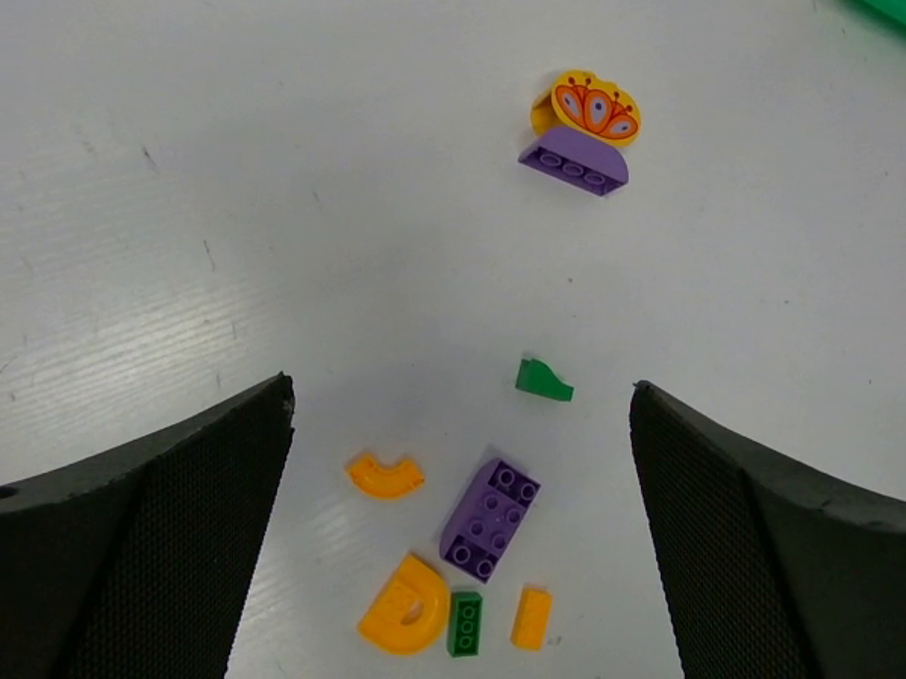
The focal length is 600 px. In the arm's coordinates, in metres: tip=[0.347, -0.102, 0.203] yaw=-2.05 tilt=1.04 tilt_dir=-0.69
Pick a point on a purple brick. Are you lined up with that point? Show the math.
Purple brick: at (490, 517)
Where the gripper would land if lowered straight down: (359, 390)
Error right in the picture ≈ 0.073 m
Error up in the picture ≈ -0.070 m
Picture right, in the arm's axes = (cos(yaw), sin(yaw)) = (cos(-2.05), sin(-2.05)) = (-0.461, -0.887)
Picture up, in the arm's axes = (-sin(yaw), cos(yaw)) = (0.887, -0.461)
Move = error right × picture right + error up × picture up = 0.073 × (-0.461, -0.887) + (-0.070) × (0.887, -0.461) = (-0.096, -0.032) m
New position = tip + move = (0.347, -0.102) + (-0.096, -0.032) = (0.251, -0.134) m
Distance to move = √((-0.096)² + (-0.032)²) = 0.101 m
Lined up (within 0.02 m)? 0.101 ≥ 0.02, so no
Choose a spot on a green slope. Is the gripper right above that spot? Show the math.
Green slope: at (543, 381)
Where the gripper would land if lowered straight down: (359, 390)
Error right in the picture ≈ 0.107 m
Error up in the picture ≈ 0.007 m
Picture right, in the arm's axes = (cos(yaw), sin(yaw)) = (cos(-2.05), sin(-2.05)) = (-0.461, -0.887)
Picture up, in the arm's axes = (-sin(yaw), cos(yaw)) = (0.887, -0.461)
Move = error right × picture right + error up × picture up = 0.107 × (-0.461, -0.887) + 0.007 × (0.887, -0.461) = (-0.043, -0.098) m
New position = tip + move = (0.347, -0.102) + (-0.043, -0.098) = (0.304, -0.200) m
Distance to move = √((-0.043)² + (-0.098)²) = 0.107 m
Lined up (within 0.02 m)? 0.107 ≥ 0.02, so no
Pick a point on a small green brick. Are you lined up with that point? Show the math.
Small green brick: at (465, 623)
Where the gripper would land if lowered straight down: (359, 390)
Error right in the picture ≈ 0.064 m
Error up in the picture ≈ -0.132 m
Picture right, in the arm's axes = (cos(yaw), sin(yaw)) = (cos(-2.05), sin(-2.05)) = (-0.461, -0.887)
Picture up, in the arm's axes = (-sin(yaw), cos(yaw)) = (0.887, -0.461)
Move = error right × picture right + error up × picture up = 0.064 × (-0.461, -0.887) + (-0.132) × (0.887, -0.461) = (-0.147, 0.004) m
New position = tip + move = (0.347, -0.102) + (-0.147, 0.004) = (0.200, -0.098) m
Distance to move = √((-0.147)² + 0.004²) = 0.147 m
Lined up (within 0.02 m)? 0.147 ≥ 0.02, so no
